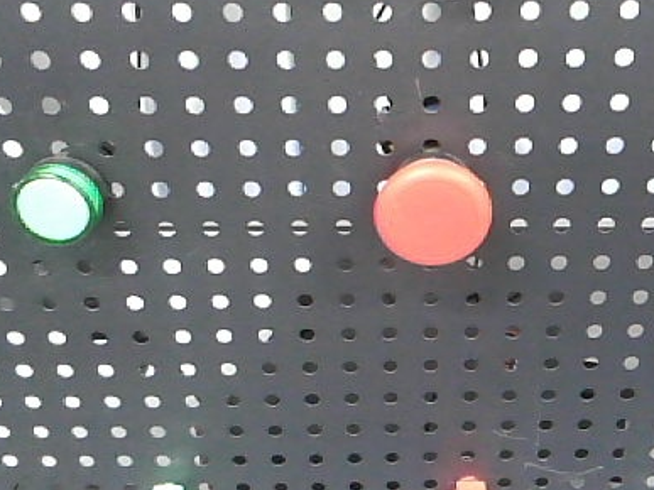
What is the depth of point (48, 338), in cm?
32.2
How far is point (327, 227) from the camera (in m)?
0.300
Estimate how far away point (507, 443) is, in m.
0.346
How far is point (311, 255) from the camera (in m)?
0.305
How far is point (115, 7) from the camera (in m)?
0.264
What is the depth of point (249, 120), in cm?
28.1
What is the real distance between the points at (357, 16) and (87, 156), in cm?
10.6
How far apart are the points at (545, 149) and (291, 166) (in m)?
0.088
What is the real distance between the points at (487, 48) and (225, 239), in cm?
11.6
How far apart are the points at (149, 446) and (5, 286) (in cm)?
8.9
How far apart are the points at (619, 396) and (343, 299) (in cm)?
12.0
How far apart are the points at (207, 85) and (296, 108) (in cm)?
3.0
